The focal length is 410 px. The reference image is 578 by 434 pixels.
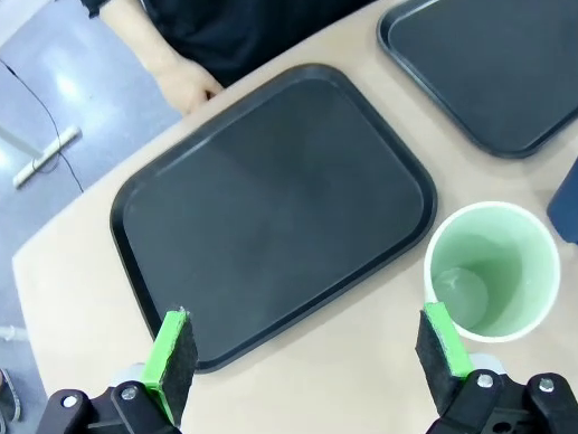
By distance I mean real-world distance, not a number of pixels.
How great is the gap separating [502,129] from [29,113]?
7.759 feet

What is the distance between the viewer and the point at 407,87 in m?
0.453

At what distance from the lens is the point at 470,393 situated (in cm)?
8.5

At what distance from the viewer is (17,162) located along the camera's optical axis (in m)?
1.850

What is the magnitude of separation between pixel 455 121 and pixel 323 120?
15.3cm

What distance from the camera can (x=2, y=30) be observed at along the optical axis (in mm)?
2364

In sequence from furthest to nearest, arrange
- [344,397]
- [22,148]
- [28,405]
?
[22,148], [28,405], [344,397]

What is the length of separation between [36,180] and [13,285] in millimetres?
534

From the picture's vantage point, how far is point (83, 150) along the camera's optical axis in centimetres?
172.2

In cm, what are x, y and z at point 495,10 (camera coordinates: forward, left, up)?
(45.3, -28.2, 28.3)

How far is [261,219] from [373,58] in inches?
9.71

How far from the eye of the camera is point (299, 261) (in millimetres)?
418

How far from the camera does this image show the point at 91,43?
1967 mm

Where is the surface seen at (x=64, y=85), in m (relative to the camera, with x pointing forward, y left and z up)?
(1.913, 1.246, 0.711)

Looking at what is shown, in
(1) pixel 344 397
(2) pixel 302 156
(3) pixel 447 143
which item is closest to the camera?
(1) pixel 344 397

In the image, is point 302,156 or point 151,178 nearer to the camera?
point 302,156

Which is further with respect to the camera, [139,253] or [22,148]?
[22,148]

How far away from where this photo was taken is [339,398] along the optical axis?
36.8 centimetres

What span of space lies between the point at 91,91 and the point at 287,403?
1951 mm

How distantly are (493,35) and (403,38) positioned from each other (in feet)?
0.403

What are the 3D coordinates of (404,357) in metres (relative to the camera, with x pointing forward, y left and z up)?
(0.365, -0.110, -0.136)

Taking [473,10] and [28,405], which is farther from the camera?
[28,405]

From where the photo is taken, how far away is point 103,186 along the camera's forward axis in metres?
0.524
